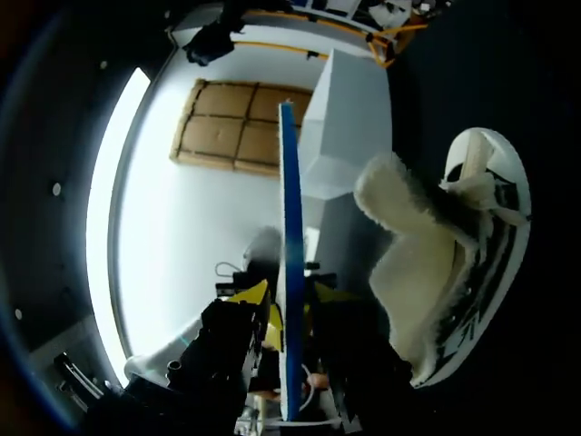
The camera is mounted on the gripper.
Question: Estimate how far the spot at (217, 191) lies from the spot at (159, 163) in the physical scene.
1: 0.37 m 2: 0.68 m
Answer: 2: 0.68 m

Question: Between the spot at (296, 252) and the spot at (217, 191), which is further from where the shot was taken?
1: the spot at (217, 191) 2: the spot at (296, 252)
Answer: 1: the spot at (217, 191)

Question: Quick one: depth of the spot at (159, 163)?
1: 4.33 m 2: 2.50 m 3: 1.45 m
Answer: 3: 1.45 m

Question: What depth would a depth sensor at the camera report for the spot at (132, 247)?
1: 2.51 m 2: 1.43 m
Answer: 2: 1.43 m

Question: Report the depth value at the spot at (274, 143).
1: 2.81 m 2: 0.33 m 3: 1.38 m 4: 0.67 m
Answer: 3: 1.38 m

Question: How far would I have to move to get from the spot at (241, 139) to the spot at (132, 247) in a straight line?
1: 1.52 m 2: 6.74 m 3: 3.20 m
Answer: 1: 1.52 m

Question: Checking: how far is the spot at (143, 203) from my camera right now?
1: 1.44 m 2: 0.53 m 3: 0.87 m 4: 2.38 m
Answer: 1: 1.44 m

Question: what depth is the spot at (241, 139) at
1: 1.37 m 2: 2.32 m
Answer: 1: 1.37 m

